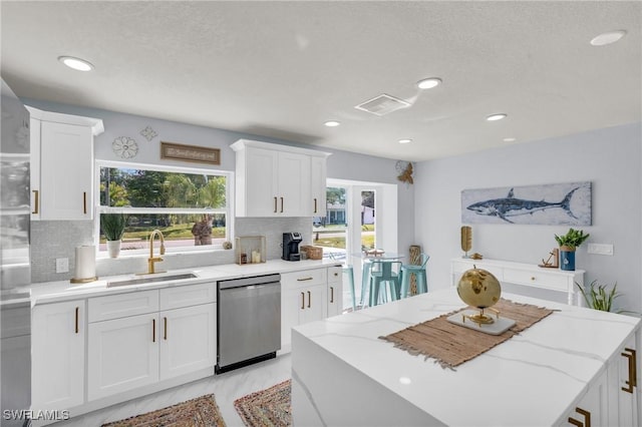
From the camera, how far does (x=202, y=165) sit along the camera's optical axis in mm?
3330

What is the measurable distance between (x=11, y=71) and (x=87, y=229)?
1278 millimetres

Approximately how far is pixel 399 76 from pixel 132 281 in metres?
2.76

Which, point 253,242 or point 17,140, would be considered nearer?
point 17,140

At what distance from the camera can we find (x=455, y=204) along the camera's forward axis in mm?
4871

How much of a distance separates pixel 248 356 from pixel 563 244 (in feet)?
12.0

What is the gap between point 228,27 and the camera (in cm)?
159

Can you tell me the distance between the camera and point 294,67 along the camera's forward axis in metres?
2.01

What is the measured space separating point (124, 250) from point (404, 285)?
367 centimetres

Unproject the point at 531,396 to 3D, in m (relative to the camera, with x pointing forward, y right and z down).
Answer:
(0.93, 0.64, 0.55)

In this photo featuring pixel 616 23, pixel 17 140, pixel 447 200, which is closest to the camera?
pixel 17 140

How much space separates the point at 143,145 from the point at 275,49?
75.9 inches

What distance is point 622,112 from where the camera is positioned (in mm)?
2896

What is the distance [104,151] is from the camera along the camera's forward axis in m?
2.82

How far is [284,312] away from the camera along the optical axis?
3209mm

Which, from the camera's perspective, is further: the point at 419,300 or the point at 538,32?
the point at 419,300

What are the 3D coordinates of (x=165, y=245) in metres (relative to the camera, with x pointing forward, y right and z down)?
(3.23, -1.64, 0.33)

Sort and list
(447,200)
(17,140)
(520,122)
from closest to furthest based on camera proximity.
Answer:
(17,140) < (520,122) < (447,200)

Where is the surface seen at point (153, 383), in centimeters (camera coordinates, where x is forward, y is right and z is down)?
(253, -137, 140)

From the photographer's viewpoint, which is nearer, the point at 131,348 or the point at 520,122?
the point at 131,348

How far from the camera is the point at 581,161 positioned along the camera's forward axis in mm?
3615

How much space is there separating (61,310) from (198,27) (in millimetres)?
2119

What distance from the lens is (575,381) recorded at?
101cm
